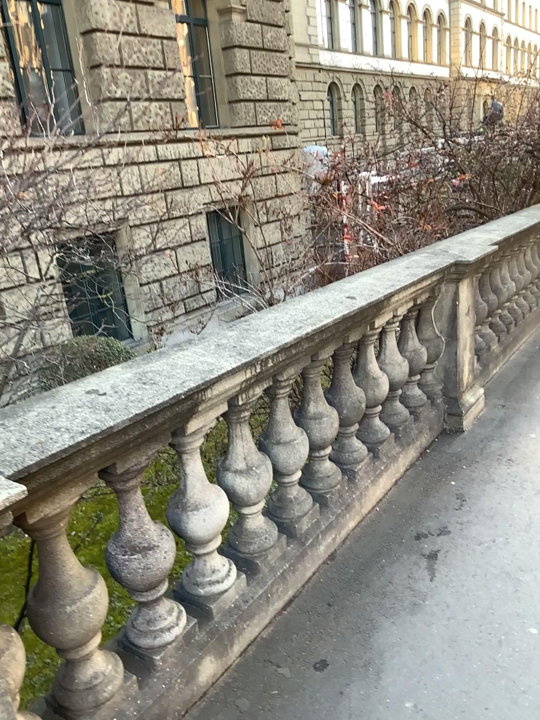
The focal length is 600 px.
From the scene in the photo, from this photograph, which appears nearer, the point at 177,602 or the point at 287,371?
the point at 177,602

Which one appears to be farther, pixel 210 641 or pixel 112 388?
pixel 210 641

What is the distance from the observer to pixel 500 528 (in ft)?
8.54

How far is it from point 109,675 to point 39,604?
0.29 metres

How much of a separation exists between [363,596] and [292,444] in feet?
2.06

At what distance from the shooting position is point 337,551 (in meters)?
2.54

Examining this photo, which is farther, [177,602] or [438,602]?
[438,602]

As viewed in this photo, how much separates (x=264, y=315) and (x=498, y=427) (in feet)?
6.59

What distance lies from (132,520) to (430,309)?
7.53ft

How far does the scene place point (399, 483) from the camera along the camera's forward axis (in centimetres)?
305

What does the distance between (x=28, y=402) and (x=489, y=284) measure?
3.69m

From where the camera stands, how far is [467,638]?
6.66 feet

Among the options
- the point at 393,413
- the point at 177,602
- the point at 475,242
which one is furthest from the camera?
the point at 475,242

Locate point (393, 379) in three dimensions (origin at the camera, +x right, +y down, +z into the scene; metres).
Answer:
(0.66, 0.14, 3.12)

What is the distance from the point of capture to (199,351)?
5.94 feet

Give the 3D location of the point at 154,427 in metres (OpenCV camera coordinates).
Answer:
(-0.30, 0.20, 1.59)

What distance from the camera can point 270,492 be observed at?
236 cm

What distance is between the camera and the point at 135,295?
2193 millimetres

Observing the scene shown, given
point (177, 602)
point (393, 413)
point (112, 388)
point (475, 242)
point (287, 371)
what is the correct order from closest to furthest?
point (112, 388)
point (177, 602)
point (287, 371)
point (393, 413)
point (475, 242)

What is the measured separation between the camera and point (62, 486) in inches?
53.9

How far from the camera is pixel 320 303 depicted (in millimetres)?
2352

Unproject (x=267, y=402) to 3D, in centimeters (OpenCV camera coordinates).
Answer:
(-1, 18, 218)

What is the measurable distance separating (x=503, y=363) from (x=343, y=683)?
3.19 meters
